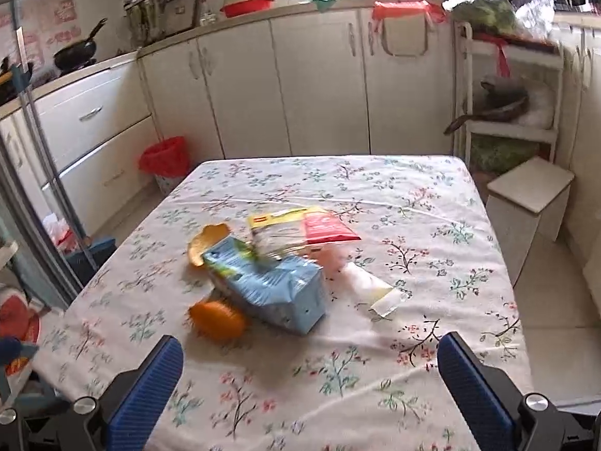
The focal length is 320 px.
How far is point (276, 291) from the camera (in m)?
0.252
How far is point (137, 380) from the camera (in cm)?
7.8
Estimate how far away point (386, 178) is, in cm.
46.1
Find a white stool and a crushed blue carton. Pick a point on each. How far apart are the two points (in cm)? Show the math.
White stool: at (527, 201), depth: about 65.9 cm
Crushed blue carton: at (283, 292), depth: about 24.6 cm
Difference across the image: about 58.7 cm
Depth difference = 65.9 - 24.6 = 41.3 cm
Straight-line distance = sqrt(difference across the image^2 + depth difference^2) = sqrt(58.7^2 + 41.3^2) = 71.8 cm
